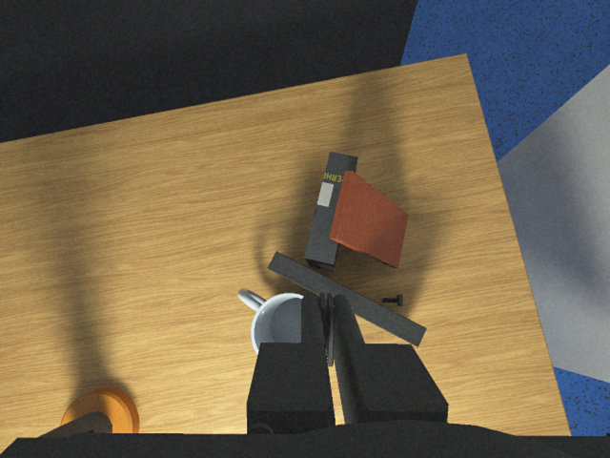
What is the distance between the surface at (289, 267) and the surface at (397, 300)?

16 centimeters

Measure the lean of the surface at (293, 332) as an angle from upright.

90 degrees

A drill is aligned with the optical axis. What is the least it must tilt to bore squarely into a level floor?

12 degrees

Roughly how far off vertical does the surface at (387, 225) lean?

33 degrees

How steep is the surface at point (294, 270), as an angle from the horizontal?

0 degrees

